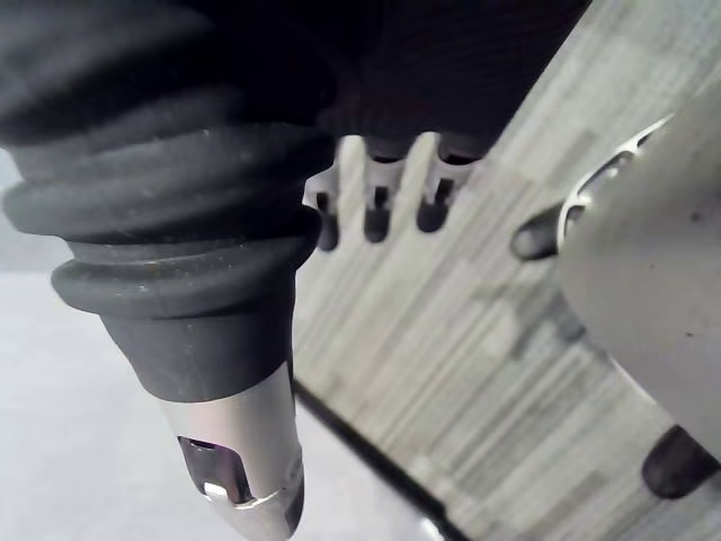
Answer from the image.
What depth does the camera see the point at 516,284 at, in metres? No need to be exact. 0.54 m
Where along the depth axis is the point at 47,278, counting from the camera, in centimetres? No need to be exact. 62 cm
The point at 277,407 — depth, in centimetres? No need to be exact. 8 cm
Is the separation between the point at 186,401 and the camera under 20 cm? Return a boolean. true
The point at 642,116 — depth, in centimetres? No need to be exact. 45 cm
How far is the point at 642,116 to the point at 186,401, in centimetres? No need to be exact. 63 cm
